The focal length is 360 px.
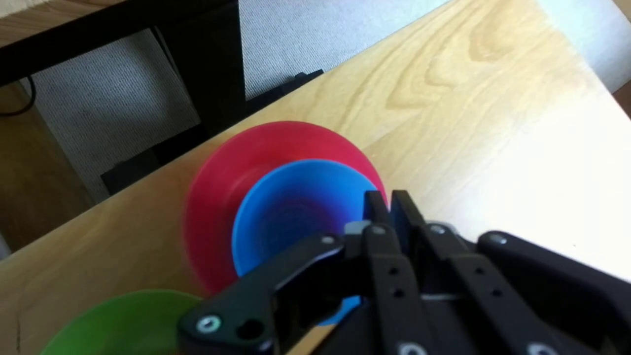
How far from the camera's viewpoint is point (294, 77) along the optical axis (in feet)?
3.67

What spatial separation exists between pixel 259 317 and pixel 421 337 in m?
0.04

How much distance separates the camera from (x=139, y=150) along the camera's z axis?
99.4cm

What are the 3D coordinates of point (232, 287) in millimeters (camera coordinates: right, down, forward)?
(-23, 29, 97)

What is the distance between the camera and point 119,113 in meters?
1.00

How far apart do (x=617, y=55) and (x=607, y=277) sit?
1.67 m

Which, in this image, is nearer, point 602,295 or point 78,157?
point 602,295

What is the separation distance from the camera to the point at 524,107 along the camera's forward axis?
299 millimetres

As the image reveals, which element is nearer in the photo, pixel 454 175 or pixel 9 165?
pixel 454 175

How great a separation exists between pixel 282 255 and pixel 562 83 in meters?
0.31

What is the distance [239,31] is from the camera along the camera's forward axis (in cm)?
49.5

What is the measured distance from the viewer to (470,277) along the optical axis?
9.4 cm

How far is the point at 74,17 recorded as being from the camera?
31.3 centimetres

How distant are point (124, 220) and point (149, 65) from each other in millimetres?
943

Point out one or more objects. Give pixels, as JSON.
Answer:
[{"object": "blue cup", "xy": [291, 197]}]

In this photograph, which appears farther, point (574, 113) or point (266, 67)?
point (266, 67)

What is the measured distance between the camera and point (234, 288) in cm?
9.6

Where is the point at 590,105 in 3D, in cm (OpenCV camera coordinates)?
(23.2, -6.2, 30.9)
